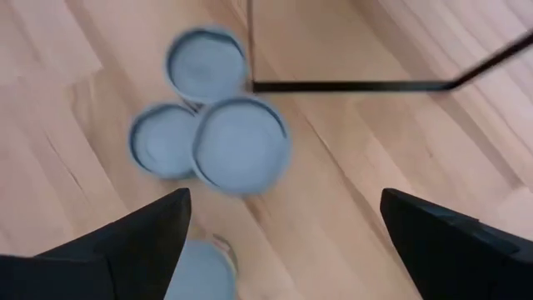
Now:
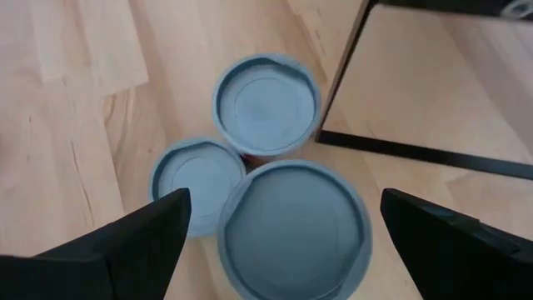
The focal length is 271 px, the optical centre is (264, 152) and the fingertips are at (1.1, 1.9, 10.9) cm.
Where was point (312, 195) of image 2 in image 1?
[250, 119]
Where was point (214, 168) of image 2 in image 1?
[177, 125]
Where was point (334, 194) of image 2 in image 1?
[265, 117]
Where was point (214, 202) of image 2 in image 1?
[181, 148]
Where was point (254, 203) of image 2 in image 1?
[209, 133]
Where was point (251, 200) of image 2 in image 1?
[206, 132]
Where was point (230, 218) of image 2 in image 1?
[194, 147]
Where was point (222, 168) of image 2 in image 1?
[183, 123]
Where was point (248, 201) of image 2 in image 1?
[204, 133]
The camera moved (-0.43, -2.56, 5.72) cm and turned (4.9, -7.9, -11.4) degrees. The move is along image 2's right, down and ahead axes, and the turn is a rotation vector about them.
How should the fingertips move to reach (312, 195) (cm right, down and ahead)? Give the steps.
Match in image 1: (250, 119)
Lens distortion: small
Corrected for the turn = (250, 119) rotated by (-4.9, 7.9, 11.4) degrees = (292, 144)
Shift in y = 144 - 195 = -51 px
Pixels from centre = 144 - 152 = -8 px
Depth = (focal length * move down - pixels from centre * move ahead) / shift = (271 * (-2.56) - (-8) * 5.72) / (-51) = (-693.76 - (-45.76)) / (-51) = -648 / (-51) = 12.7 cm
Right of the camera = (x - centre x) * depth / focal length = (312 - 264) * 12.7 / 271 = 2.2 cm
Down from the camera = (y - centre y) * depth / focal length = (195 - 152) * 12.7 / 271 = 2.0 cm
Offset = (right, down, depth) - fingertips = (2.2, 2.0, 12.7) - (1.1, 1.9, 10.9) = (1.1, 0.1, 1.8) cm
If I closed now, would that point be between the fingertips? no
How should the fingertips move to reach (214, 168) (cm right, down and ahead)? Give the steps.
Match in image 1: (177, 125)
Lens distortion: small
Corrected for the turn = (177, 125) rotated by (-4.9, 7.9, 11.4) degrees = (221, 136)
Shift in y = 136 - 168 = -32 px
Pixels from centre = 136 - 152 = -16 px
Depth = (focal length * move down - pixels from centre * move ahead) / shift = (271 * (-2.56) - (-16) * 5.72) / (-32) = (-693.76 - (-91.52)) / (-32) = -602.24 / (-32) = 18.8 cm
Right of the camera = (x - centre x) * depth / focal length = (214 - 264) * 18.8 / 271 = -3.5 cm
Down from the camera = (y - centre y) * depth / focal length = (168 - 152) * 18.8 / 271 = 1.1 cm
Offset = (right, down, depth) - fingertips = (-3.5, 1.1, 18.8) - (1.1, 1.9, 10.9) = (-4.6, -0.8, 7.9) cm
If I closed now, would that point be between the fingertips? no
